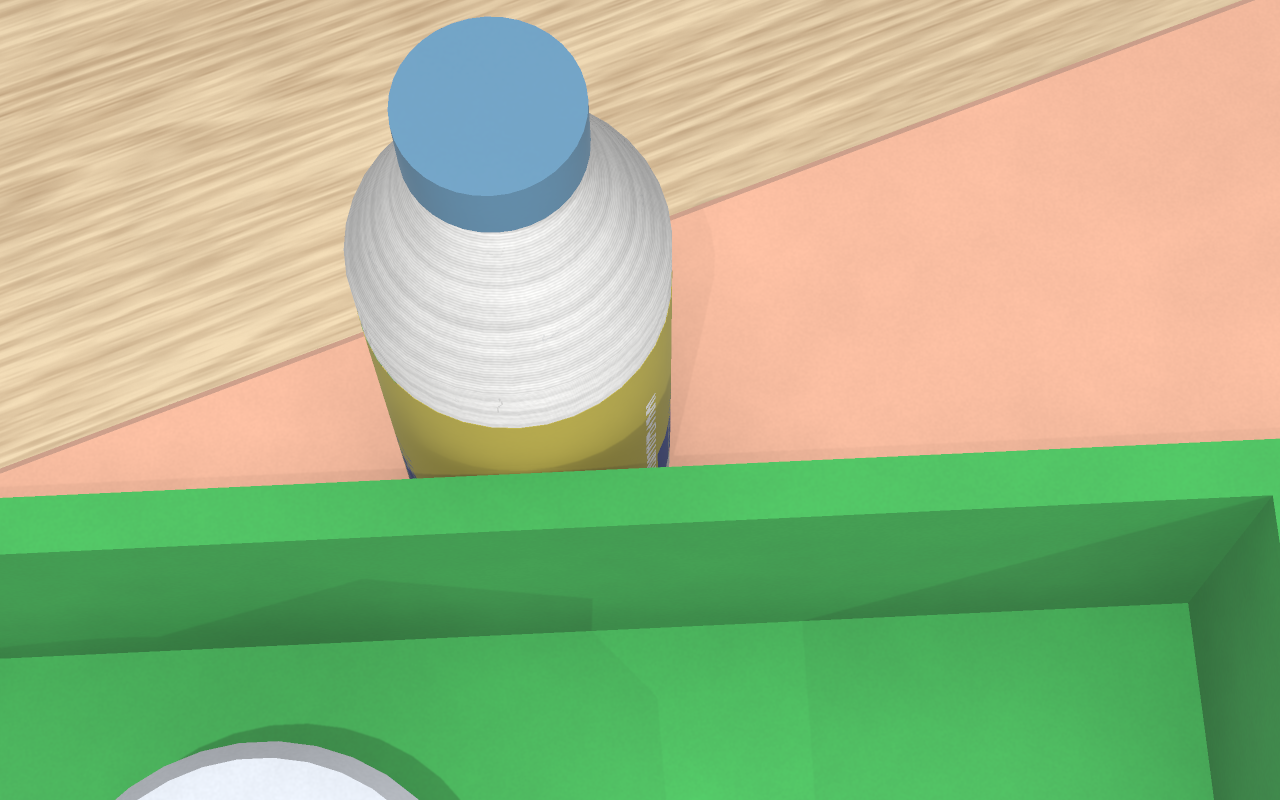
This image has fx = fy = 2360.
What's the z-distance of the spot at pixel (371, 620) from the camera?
18.6 inches

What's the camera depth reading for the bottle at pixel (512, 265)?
14.5 inches

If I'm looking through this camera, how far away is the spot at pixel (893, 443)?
19.9 inches

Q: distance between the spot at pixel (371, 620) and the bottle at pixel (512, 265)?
5.0 inches

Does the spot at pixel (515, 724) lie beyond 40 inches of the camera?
no

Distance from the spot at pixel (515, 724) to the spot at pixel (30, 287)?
35.8 inches

